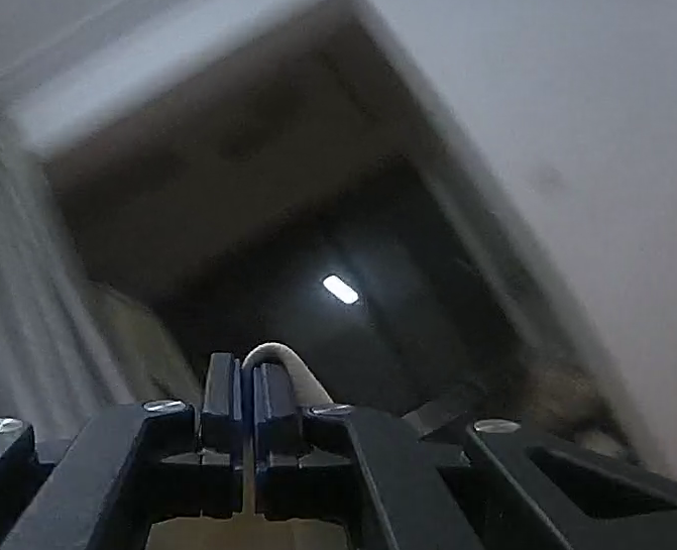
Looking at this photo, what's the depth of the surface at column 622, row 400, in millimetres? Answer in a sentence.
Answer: The estimated depth of the surface at column 622, row 400 from the camera is 1973 mm.
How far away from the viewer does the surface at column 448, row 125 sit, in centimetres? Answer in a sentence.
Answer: The surface at column 448, row 125 has a depth from the camera of 215.0 cm.
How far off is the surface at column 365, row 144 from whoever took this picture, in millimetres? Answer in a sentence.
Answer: The surface at column 365, row 144 appears at a camera distance of 3539 mm.
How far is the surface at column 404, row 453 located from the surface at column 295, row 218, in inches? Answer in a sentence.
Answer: The distance of the surface at column 404, row 453 from the surface at column 295, row 218 is about 146.7 in.
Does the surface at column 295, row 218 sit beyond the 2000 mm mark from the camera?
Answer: Yep
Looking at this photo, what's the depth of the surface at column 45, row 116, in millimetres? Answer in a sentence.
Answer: The depth of the surface at column 45, row 116 is 2286 mm.
